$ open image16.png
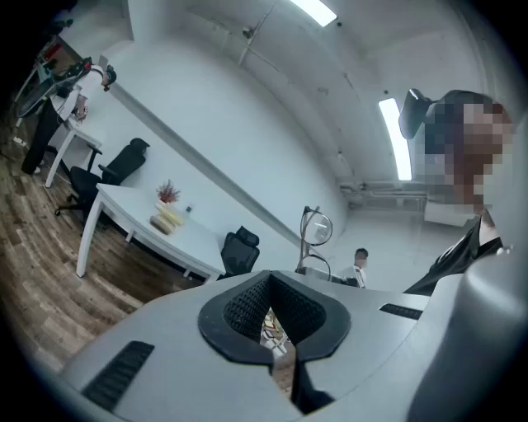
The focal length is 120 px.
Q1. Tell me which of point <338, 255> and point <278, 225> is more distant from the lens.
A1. Point <338, 255>.

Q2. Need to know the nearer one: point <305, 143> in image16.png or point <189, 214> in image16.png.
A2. Point <189, 214> in image16.png.

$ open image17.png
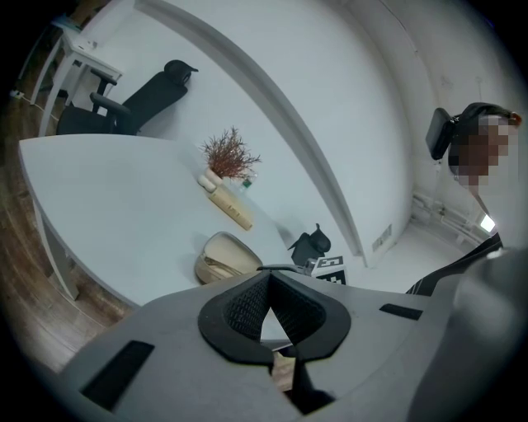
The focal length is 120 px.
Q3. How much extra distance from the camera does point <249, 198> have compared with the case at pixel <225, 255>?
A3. Roughly 0.8 m.

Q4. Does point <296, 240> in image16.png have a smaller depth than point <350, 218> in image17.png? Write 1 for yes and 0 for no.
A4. 0

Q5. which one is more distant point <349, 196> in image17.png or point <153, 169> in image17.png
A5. Point <349, 196> in image17.png.

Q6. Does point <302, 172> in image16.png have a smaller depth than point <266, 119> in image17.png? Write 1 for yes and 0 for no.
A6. 0

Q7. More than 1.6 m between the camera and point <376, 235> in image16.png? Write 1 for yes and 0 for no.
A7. 1

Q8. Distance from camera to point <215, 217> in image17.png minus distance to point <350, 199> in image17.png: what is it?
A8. Roughly -0.8 m.

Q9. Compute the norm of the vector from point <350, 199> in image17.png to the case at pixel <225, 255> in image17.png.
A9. Roughly 1.4 m.

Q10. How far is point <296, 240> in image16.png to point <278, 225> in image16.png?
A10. Roughly 0.5 m.

